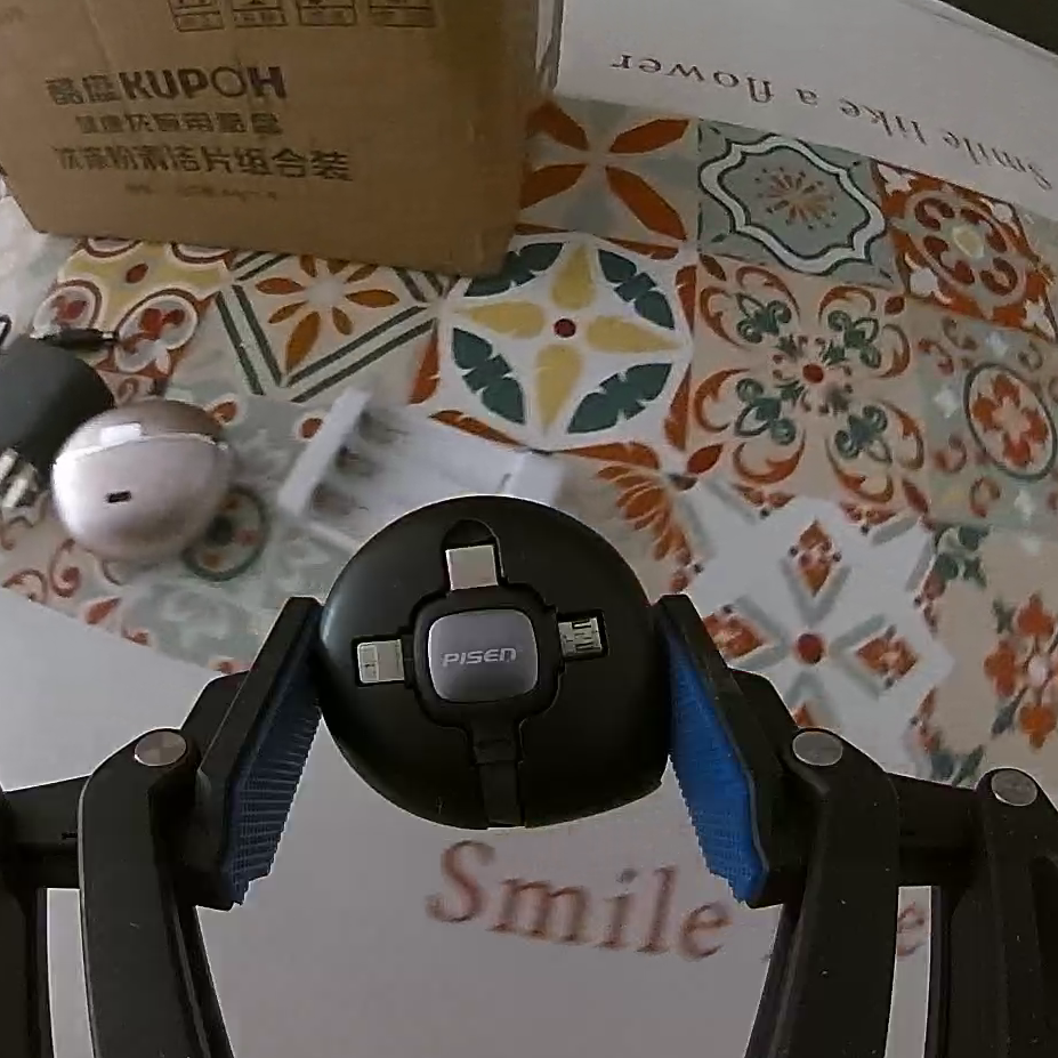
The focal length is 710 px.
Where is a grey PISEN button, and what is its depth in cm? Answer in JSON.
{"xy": [492, 665], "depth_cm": 9.6}
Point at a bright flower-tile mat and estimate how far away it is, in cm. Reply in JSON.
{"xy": [809, 346], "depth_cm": 24.0}
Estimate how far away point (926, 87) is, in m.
0.343
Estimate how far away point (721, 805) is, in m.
0.075
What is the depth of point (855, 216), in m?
0.277
